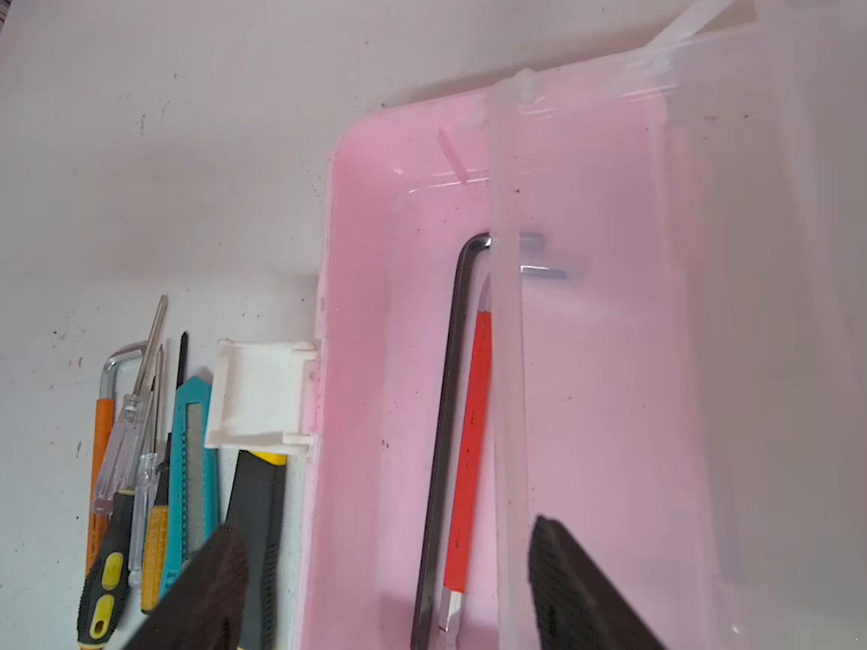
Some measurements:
For the red-sleeved hex key to get to the pink tool box at <335, 220>, it must be dragged across the image to the left.
Vertical direction of the pink tool box at <335, 220> from the red-sleeved hex key in the frame: up
